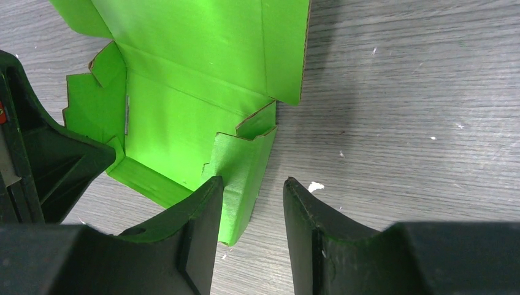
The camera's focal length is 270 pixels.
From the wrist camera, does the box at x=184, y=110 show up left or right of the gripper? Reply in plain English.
Relative to the gripper, the box at x=184, y=110 is on the left.
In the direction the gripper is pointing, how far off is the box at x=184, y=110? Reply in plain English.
Along where the gripper points, the separation between its tips and the box at x=184, y=110 is 6 cm.
